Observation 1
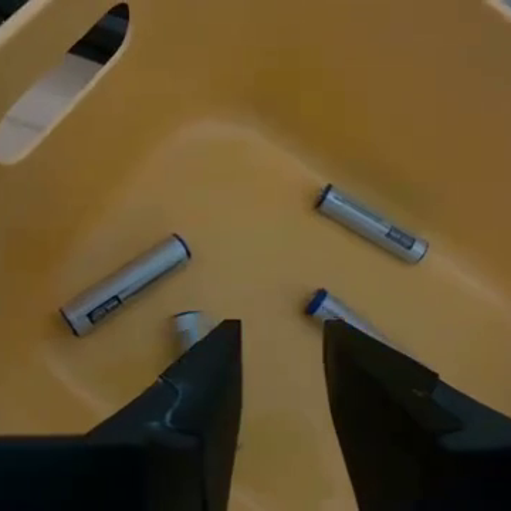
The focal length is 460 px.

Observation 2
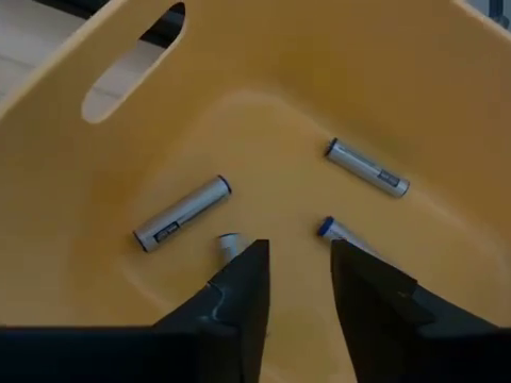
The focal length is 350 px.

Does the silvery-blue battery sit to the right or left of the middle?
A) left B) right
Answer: A) left
